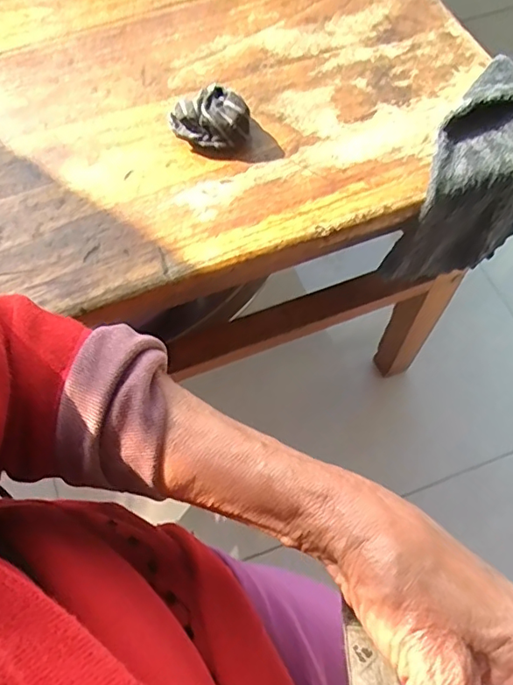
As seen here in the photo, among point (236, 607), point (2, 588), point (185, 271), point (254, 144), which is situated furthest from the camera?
point (254, 144)

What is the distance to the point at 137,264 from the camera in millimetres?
399

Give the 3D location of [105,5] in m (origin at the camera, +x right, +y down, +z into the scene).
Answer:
(-0.152, -0.340, 0.543)

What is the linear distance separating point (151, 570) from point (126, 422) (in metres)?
0.08

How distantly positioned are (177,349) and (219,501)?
14.04 inches

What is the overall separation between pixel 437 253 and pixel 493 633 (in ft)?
1.21

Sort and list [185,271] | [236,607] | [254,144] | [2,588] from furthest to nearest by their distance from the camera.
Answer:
1. [254,144]
2. [185,271]
3. [236,607]
4. [2,588]

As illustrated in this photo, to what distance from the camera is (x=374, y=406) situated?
2.903ft

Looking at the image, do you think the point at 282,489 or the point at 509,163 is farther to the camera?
the point at 509,163

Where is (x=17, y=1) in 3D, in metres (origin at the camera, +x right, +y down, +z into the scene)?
(-0.242, -0.345, 0.545)

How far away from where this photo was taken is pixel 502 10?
1.29m

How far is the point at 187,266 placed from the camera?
39.8cm

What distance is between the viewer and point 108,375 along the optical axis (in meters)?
0.23

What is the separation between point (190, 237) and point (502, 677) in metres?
0.33

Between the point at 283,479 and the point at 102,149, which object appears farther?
the point at 102,149

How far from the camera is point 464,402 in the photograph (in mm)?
851

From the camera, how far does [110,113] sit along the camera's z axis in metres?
0.47

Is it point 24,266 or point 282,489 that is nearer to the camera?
point 282,489

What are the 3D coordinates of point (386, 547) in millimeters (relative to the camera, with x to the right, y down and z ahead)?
(46, 73, 192)

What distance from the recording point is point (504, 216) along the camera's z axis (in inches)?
18.70

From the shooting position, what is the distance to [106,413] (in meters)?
0.23

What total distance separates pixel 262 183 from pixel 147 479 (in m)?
0.28

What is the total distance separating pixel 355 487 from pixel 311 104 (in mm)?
377
